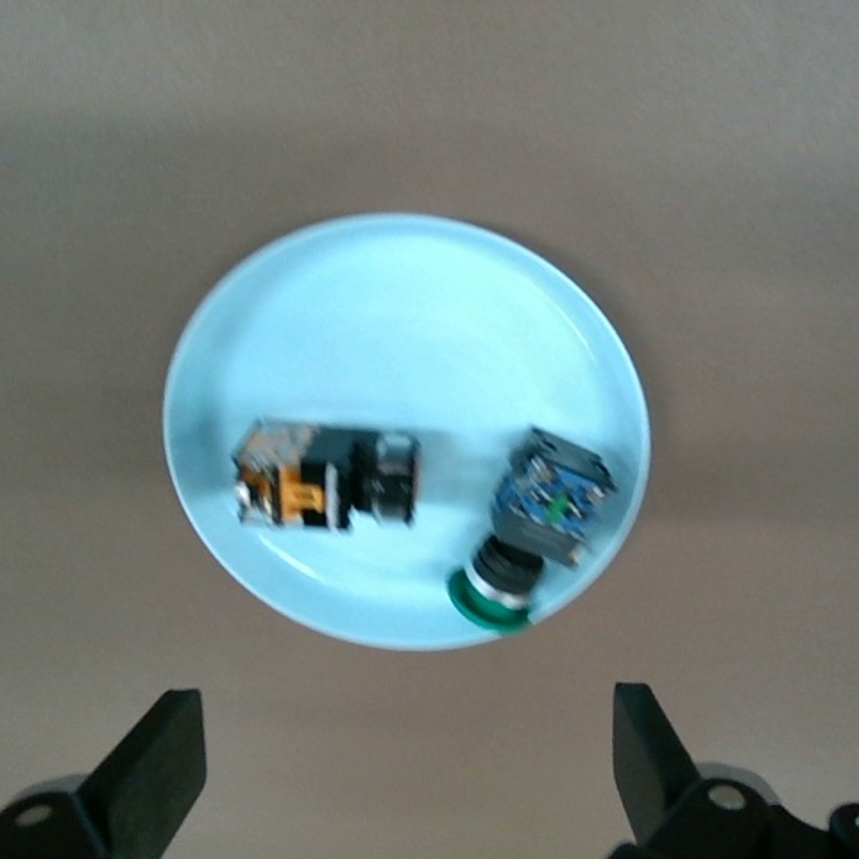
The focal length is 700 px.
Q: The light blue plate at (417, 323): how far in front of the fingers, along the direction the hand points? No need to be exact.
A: 10cm
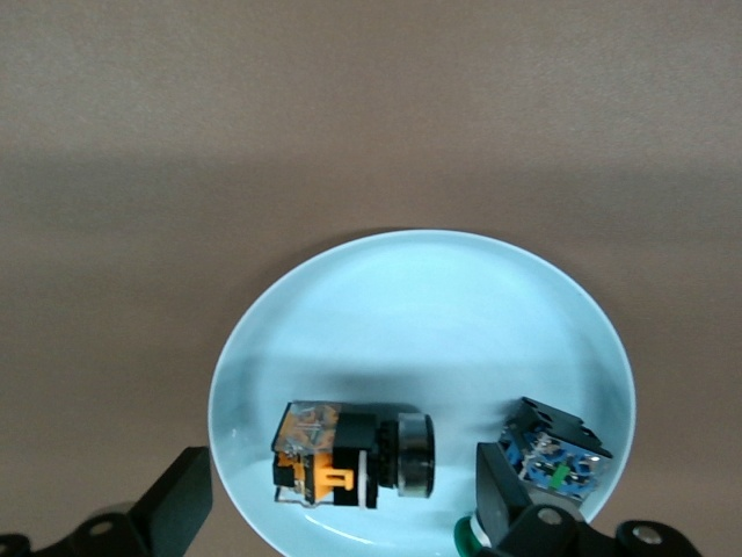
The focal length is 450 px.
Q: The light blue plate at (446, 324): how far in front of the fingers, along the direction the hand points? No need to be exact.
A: 4cm
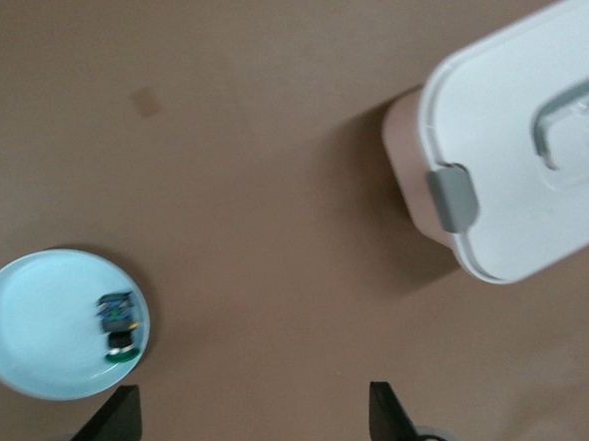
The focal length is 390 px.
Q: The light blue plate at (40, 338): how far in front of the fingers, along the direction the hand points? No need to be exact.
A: 29cm
